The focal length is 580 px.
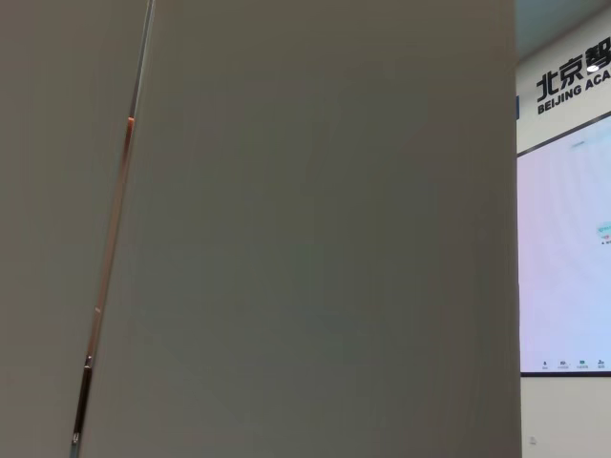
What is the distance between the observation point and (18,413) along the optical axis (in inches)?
14.84

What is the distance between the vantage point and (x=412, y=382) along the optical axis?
0.53 meters

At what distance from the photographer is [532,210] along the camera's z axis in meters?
5.43

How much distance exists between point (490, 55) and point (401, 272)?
0.28m

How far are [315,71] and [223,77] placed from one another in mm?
92

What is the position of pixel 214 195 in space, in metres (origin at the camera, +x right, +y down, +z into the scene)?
(-0.079, -0.028, 0.466)

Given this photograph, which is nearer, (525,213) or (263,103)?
(263,103)

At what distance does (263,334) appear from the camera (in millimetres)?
466

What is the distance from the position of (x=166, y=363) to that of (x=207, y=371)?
32 mm

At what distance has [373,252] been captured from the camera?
1.745 ft

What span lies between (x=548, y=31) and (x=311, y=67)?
5.74 metres

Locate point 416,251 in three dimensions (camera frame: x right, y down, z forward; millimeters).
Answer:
(101, 20, 556)

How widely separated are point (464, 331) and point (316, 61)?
0.29m

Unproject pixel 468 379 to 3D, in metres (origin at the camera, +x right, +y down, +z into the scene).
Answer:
(0.150, 0.143, 0.559)

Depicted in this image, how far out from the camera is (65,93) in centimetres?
42.5

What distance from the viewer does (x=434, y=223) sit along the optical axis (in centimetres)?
57.2

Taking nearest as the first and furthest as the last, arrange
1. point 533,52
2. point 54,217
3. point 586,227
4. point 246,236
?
point 54,217 < point 246,236 < point 586,227 < point 533,52

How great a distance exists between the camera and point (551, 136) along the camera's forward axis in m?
5.45

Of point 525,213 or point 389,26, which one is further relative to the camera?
point 525,213

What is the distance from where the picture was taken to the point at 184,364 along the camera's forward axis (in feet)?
1.42

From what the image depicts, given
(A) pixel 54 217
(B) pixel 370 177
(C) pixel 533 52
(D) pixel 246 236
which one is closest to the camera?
(A) pixel 54 217

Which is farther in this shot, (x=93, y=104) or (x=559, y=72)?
(x=559, y=72)

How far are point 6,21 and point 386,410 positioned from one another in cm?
42.9
